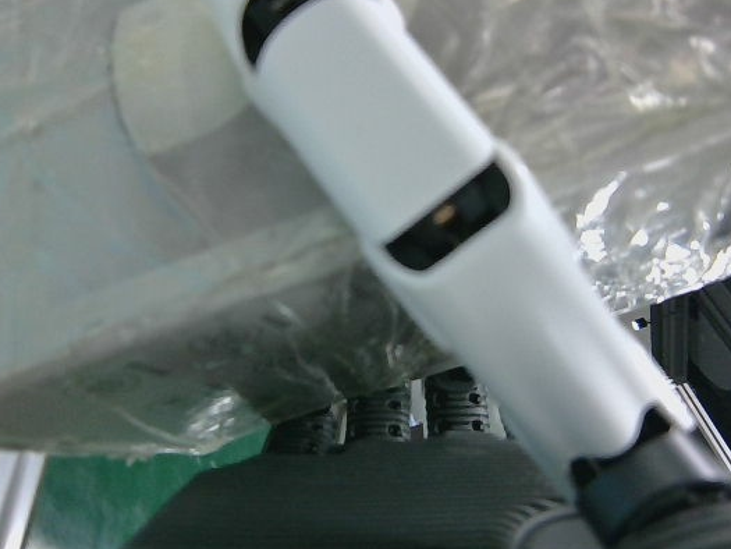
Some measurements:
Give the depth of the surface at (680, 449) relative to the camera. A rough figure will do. 71 millimeters
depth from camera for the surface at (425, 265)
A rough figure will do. 73 millimeters
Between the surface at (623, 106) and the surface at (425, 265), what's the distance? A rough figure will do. 37 millimeters
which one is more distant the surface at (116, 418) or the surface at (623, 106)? the surface at (116, 418)
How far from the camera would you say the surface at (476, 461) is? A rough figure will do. 100 millimeters
